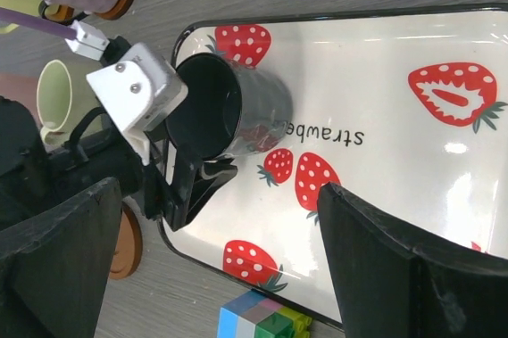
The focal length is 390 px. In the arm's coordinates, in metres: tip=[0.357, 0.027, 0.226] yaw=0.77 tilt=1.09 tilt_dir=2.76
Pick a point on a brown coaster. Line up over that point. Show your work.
Brown coaster: at (127, 256)
Spot straight below the gripper: (381, 175)
Gap right in the picture ≈ -0.335 m
Gap up in the picture ≈ -0.113 m
Picture right, in the arm's axes = (cos(yaw), sin(yaw)) = (cos(0.77), sin(0.77)) = (0.718, 0.696)
Picture up, in the arm's axes = (-sin(yaw), cos(yaw)) = (-0.696, 0.718)
Move = gap right * picture right + gap up * picture up = -0.335 * (0.718, 0.696) + (-0.113) * (-0.696, 0.718) = (-0.162, -0.314) m
Goal = tip + move = (0.357, 0.027) + (-0.162, -0.314) = (0.195, -0.287) m
Distance to move = sqrt((-0.162)^2 + (-0.314)^2) = 0.353 m
Already lined up (within 0.02 m)? 0.353 >= 0.02, so no
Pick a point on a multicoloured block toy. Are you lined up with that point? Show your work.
Multicoloured block toy: at (261, 325)
Spot straight below the gripper: (381, 175)
Gap right in the picture ≈ -0.086 m
Gap up in the picture ≈ -0.127 m
Picture right, in the arm's axes = (cos(yaw), sin(yaw)) = (cos(0.77), sin(0.77)) = (0.718, 0.696)
Picture up, in the arm's axes = (-sin(yaw), cos(yaw)) = (-0.696, 0.718)
Move = gap right * picture right + gap up * picture up = -0.086 * (0.718, 0.696) + (-0.127) * (-0.696, 0.718) = (0.027, -0.151) m
Goal = tip + move = (0.357, 0.027) + (0.027, -0.151) = (0.384, -0.124) m
Distance to move = sqrt(0.027^2 + (-0.151)^2) = 0.153 m
Lined up (within 0.02 m)? 0.153 >= 0.02, so no
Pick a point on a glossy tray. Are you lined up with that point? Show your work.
Glossy tray: at (424, 85)
Spot straight below the gripper: (381, 175)
Gap right in the picture ≈ 0.036 m
Gap up in the picture ≈ 0.069 m
Picture right, in the arm's axes = (cos(yaw), sin(yaw)) = (cos(0.77), sin(0.77)) = (0.718, 0.696)
Picture up, in the arm's axes = (-sin(yaw), cos(yaw)) = (-0.696, 0.718)
Move = gap right * picture right + gap up * picture up = 0.036 * (0.718, 0.696) + 0.069 * (-0.696, 0.718) = (-0.022, 0.075) m
Goal = tip + move = (0.357, 0.027) + (-0.022, 0.075) = (0.335, 0.102) m
Distance to move = sqrt((-0.022)^2 + 0.075^2) = 0.078 m
Lined up (within 0.02 m)? 0.078 >= 0.02, so no
